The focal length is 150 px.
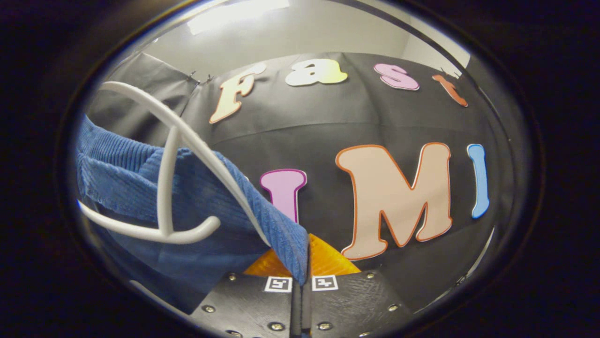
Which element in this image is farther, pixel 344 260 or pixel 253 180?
pixel 253 180

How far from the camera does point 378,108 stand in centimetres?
35.9

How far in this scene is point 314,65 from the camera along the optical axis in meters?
0.48

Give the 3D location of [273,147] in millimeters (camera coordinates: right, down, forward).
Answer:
(-72, -74, 376)

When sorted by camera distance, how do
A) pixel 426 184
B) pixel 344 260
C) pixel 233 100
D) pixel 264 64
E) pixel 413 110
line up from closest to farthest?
pixel 344 260
pixel 426 184
pixel 413 110
pixel 233 100
pixel 264 64

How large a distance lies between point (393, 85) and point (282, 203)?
1.963 feet

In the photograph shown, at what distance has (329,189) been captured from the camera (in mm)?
321

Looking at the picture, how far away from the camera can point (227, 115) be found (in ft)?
1.51

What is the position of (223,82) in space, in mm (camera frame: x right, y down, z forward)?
(-410, -536, 568)

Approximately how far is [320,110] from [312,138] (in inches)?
4.35

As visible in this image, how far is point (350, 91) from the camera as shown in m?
0.40

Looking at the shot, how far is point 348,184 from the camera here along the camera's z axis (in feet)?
1.03

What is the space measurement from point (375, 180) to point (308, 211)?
0.543ft

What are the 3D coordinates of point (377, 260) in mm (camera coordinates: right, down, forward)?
(181, 237, 264)

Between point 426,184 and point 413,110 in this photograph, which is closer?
point 426,184

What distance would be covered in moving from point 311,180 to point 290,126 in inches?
6.80

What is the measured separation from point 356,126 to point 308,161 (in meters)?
0.16

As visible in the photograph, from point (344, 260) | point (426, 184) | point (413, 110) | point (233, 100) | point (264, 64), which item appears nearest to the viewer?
point (344, 260)

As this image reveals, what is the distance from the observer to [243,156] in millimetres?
393

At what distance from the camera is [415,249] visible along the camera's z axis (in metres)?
0.25

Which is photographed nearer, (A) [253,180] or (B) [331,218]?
(B) [331,218]

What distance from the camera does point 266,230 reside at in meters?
0.10

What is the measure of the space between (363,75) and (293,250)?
2.084 ft
